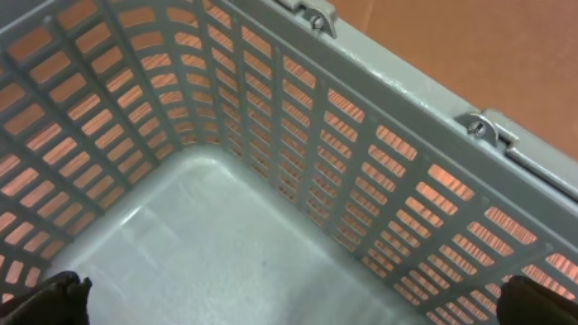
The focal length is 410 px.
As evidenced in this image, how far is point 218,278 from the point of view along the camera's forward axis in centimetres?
42.0

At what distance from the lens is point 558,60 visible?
367 millimetres

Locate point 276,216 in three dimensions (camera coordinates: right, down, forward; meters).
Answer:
(-0.013, 0.058, 0.449)

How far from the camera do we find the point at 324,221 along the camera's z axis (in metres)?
0.409

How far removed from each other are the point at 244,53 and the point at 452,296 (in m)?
0.246

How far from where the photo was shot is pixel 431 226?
0.272 meters

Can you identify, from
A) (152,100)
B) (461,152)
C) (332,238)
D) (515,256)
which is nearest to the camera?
(461,152)

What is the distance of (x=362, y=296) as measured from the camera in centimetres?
41.2

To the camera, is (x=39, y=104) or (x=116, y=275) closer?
(x=39, y=104)

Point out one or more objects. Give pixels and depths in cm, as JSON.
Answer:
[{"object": "basket", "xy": [281, 84], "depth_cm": 28.8}]

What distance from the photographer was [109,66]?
0.323m

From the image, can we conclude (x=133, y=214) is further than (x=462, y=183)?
Yes

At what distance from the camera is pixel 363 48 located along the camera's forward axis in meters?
0.219

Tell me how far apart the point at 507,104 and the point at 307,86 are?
0.288 meters

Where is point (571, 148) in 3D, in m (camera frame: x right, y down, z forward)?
(0.297, -0.015, 0.418)

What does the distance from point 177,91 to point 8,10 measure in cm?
17.5

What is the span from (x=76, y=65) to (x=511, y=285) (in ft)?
1.007

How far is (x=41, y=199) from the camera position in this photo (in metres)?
0.358
